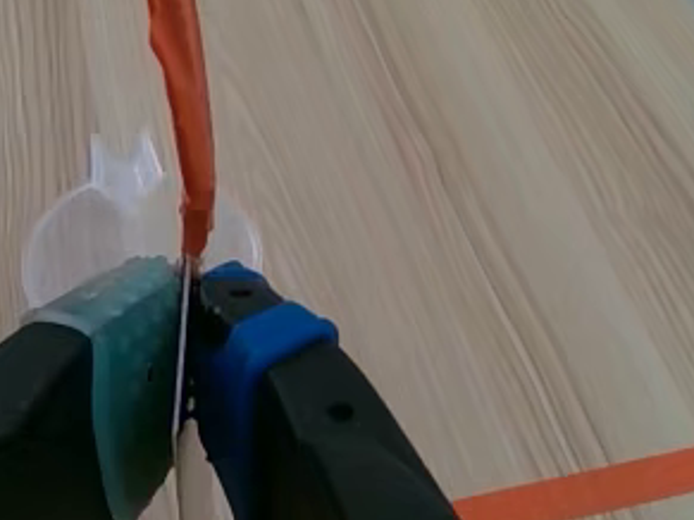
> which of the surface at x=678, y=3 and the surface at x=630, y=349 does the camera see from farther away
surface at x=678, y=3
> For the log: distance between the surface at x=275, y=51 and the surface at x=513, y=134 (cm)? Roughly is fine. Leave out the unit.
15
> Determine the additional camera distance of the surface at x=275, y=51 over the surface at x=344, y=504. [cm] Roughly is fine. Leave out the unit.
50
